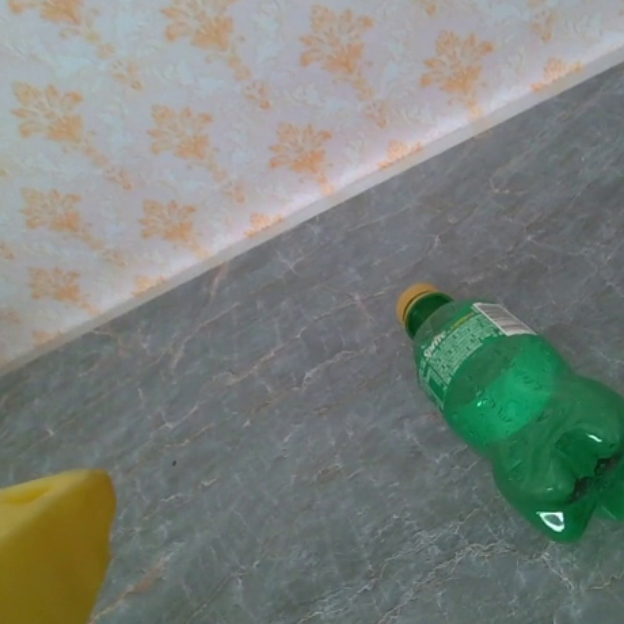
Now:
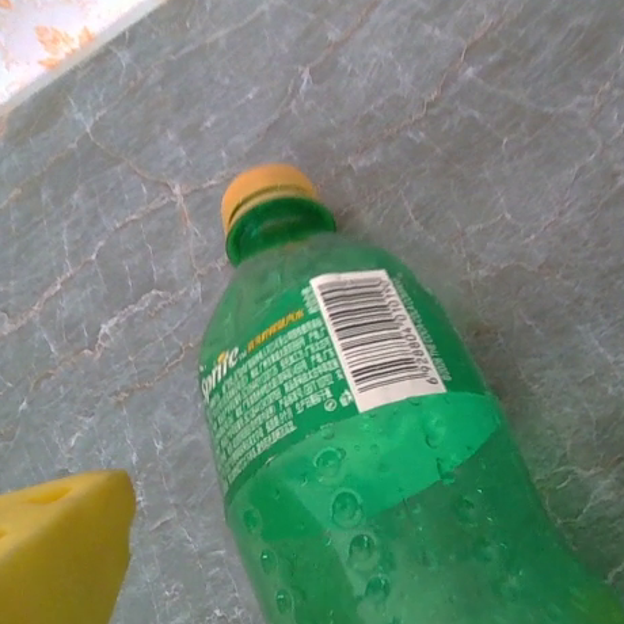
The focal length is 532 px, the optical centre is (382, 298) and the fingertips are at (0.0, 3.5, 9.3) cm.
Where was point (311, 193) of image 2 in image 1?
[446, 294]
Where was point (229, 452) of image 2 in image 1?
[450, 364]
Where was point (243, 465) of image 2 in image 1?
[460, 363]
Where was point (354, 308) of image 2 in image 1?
[493, 311]
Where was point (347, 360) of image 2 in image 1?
[497, 323]
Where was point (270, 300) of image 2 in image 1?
[456, 313]
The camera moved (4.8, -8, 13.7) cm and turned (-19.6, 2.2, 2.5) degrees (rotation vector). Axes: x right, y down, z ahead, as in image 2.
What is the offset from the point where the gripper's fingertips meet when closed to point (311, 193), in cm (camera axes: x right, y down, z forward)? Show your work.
Match in image 1: (446, 294)
Lens distortion: small
With the camera's turn undone = (446, 294) rotated by (19.6, -2.2, -2.5) degrees = (424, 102)
Disparity in x = 424 - 311 = 113 px
Pixels from centre = 424 - 382 = 42 px
Depth = (focal length * move right - pixels from centre * move ahead) / disparity = (532 * 4.8 - 42 * 13.7) / 113 = (2553.6 - 575.4) / 113 = 1978.2 / 113 = 17.5 cm
Right of the camera = (x - centre x) * depth / focal length = (311 - 382) * 17.5 / 532 = -2.3 cm
Down from the camera = (y - centre y) * depth / focal length = (193 - 298) * 17.5 / 532 = -3.5 cm
From the fingertips = (right, down, depth) - fingertips = (-2.3, -3.5, 17.5) - (0.0, 3.5, 9.3) = (-2.3, -7.0, 8.2) cm
Between the fingers? no
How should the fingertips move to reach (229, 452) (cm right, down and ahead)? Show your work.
Match in image 1: (450, 364)
Lens distortion: small
With the camera's turn undone = (450, 364) rotated by (19.6, -2.2, -2.5) degrees = (429, 177)
Disparity in y = 177 - 452 = -275 px
Pixels from centre = 177 - 298 = -121 px
Depth = (focal length * move down - pixels from centre * move ahead) / disparity = (532 * (-8) - (-121) * 13.7) / (-275) = (-4256 - (-1657.7)) / (-275) = -2598.3 / (-275) = 9.4 cm
Right of the camera = (x - centre x) * depth / focal length = (229 - 382) * 9.4 / 532 = -2.7 cm
Down from the camera = (y - centre y) * depth / focal length = (452 - 298) * 9.4 / 532 = 2.7 cm
From the fingertips = (right, down, depth) - fingertips = (-2.7, 2.7, 9.4) - (0.0, 3.5, 9.3) = (-2.7, -0.8, 0.1) cm
Between the fingers? maybe
